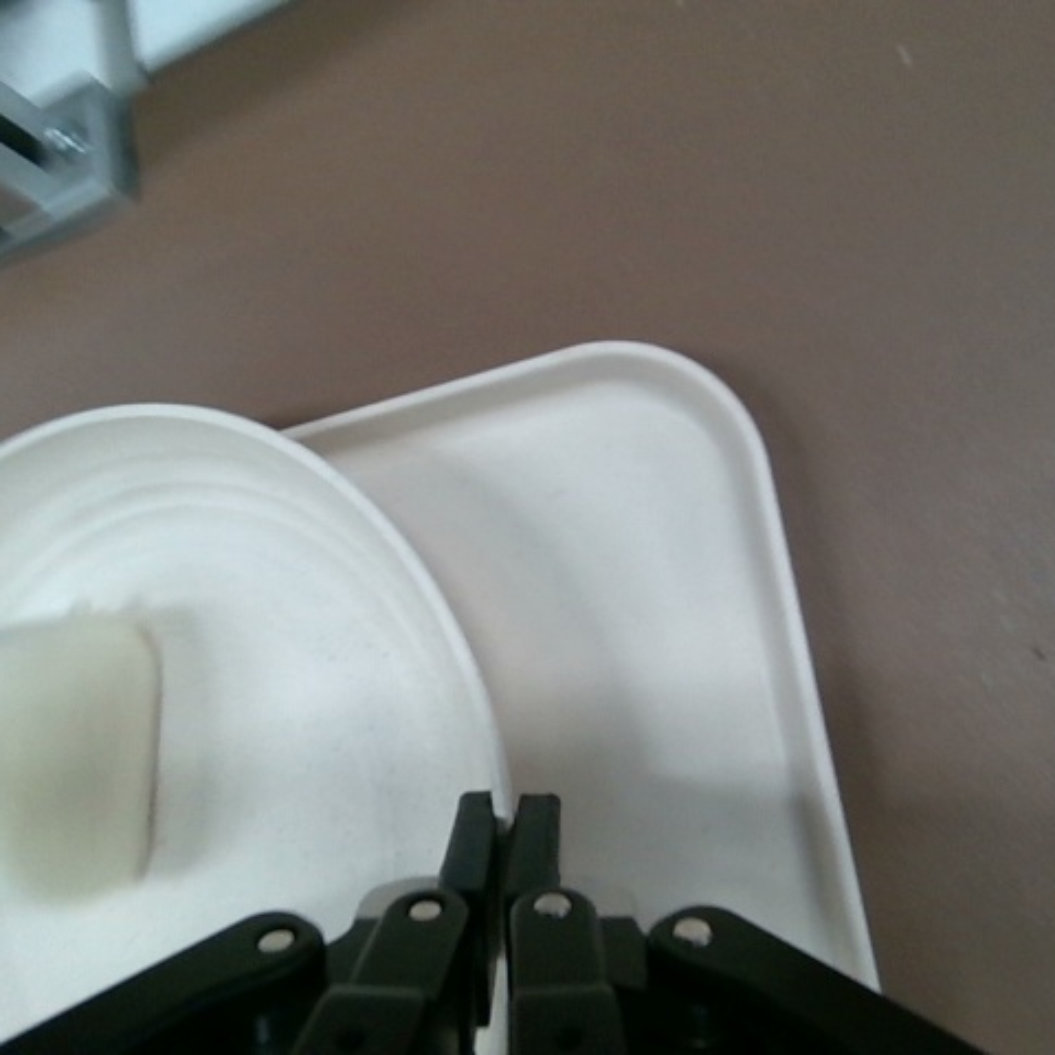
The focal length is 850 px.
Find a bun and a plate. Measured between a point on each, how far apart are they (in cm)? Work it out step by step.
Bun: at (23, 750), depth ≈ 17.1 cm
Plate: at (300, 638), depth ≈ 19.1 cm
Offset in the image plane ≈ 5.5 cm
Depth offset = 19.1 − 17.1 = 2.0 cm
Straight-line distance = √(offset in the image plane² + depth offset²) = √(5.5² + 2.0²) = 5.9 cm
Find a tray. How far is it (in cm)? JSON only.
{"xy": [671, 572], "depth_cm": 17.1}
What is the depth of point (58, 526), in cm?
20.4
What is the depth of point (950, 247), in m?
0.172
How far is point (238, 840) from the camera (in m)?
0.188
